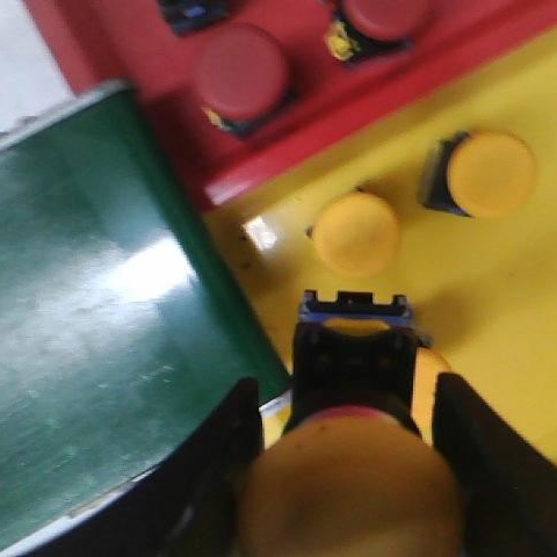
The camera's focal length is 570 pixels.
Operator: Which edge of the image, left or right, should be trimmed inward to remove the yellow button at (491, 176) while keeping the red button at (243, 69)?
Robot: right
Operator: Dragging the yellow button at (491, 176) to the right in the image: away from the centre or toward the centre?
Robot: away from the centre
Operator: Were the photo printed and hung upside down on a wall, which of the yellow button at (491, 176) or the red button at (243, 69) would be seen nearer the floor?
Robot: the red button
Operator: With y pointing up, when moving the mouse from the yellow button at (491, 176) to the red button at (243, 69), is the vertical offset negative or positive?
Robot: positive
